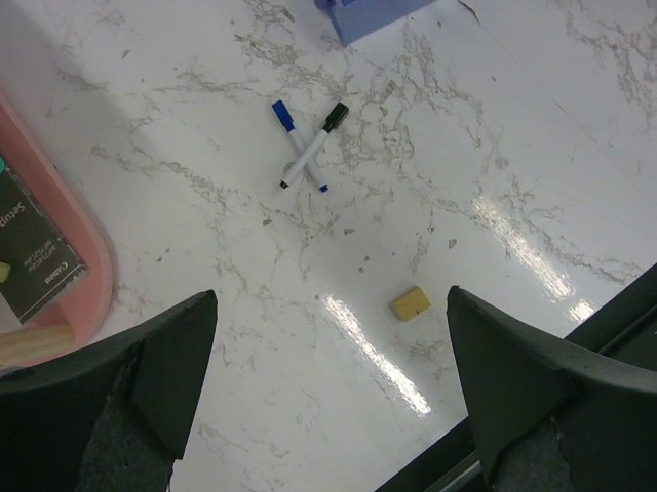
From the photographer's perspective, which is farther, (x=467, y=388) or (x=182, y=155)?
(x=182, y=155)

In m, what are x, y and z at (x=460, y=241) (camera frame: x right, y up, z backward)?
(0.125, 0.006, -0.400)

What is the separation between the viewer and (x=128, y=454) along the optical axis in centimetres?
8.7

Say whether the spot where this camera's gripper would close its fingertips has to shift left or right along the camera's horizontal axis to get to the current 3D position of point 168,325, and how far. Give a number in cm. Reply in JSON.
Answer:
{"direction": "left", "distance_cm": 4.3}

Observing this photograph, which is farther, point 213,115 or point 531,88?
point 213,115

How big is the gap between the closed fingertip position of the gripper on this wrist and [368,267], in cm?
26.2

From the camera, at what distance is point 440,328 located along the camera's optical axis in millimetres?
400

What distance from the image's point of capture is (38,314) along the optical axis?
0.405m

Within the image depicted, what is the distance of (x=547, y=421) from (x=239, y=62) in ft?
1.458

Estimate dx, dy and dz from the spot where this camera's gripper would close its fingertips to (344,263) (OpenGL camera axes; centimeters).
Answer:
(1.2, 0.2, -26.2)

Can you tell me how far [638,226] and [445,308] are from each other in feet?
0.655

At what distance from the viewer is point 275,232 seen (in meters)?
0.420

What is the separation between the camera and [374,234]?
1.342 feet

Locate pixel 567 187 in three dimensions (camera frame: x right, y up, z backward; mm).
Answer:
(227, 59, -390)

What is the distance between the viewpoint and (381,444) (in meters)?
0.404

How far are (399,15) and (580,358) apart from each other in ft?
1.356

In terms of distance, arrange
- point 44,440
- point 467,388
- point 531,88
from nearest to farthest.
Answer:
point 44,440 → point 467,388 → point 531,88

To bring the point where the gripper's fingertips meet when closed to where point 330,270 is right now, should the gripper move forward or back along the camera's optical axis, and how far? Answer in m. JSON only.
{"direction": "forward", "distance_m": 0.264}

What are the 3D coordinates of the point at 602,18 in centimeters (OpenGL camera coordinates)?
(26.2, 22.4, -39.0)

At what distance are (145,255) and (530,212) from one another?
0.402m

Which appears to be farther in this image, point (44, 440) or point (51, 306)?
point (51, 306)

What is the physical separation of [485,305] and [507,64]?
0.363 metres

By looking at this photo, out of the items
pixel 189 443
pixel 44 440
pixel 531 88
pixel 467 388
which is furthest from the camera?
pixel 189 443

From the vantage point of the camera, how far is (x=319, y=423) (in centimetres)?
41.1

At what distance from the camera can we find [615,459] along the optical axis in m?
0.062

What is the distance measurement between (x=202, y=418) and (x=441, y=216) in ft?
1.070

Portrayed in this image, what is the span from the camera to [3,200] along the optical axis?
1.351 feet
